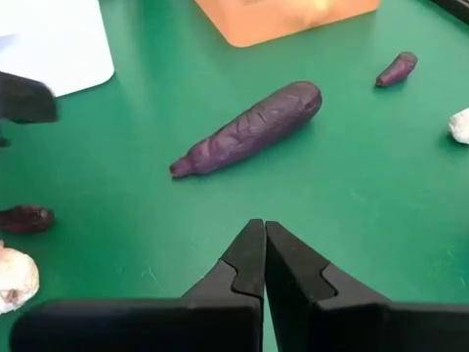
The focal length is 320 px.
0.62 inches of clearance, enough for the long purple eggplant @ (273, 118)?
Nope.
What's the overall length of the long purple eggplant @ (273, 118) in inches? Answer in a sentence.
I'd say 6.1 inches.
